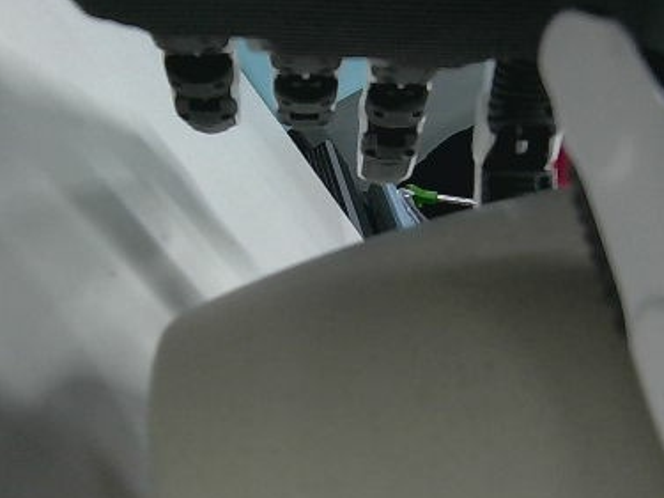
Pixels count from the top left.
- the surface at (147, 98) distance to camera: 0.303 meters
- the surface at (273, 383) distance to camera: 0.112 meters
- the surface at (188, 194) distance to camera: 0.284 meters
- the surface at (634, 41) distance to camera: 0.074 meters
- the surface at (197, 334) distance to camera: 0.123 meters
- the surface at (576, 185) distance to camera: 0.085 meters
